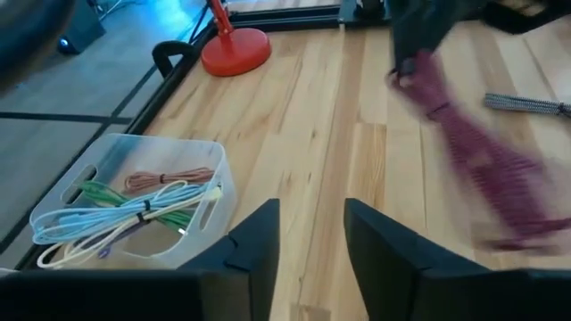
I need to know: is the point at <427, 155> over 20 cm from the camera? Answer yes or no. yes
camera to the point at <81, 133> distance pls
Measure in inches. 80.7 in
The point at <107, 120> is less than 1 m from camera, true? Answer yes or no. no
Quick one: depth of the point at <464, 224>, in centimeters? 30.6 cm
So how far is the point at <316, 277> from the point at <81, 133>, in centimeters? 233.1 cm
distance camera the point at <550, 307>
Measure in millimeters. 36 mm
